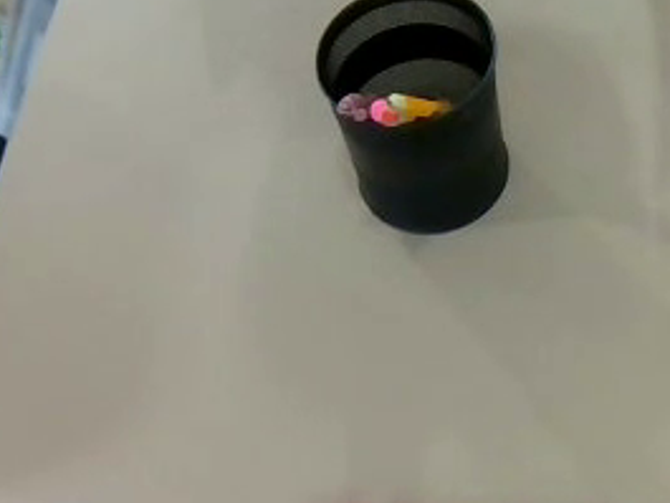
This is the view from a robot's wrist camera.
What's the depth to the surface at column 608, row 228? 0.455 meters or so.
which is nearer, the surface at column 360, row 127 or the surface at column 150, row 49 It looks like the surface at column 360, row 127 is nearer.
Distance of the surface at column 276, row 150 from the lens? 0.524 meters, roughly.
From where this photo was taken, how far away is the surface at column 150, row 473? 0.453 meters, roughly.
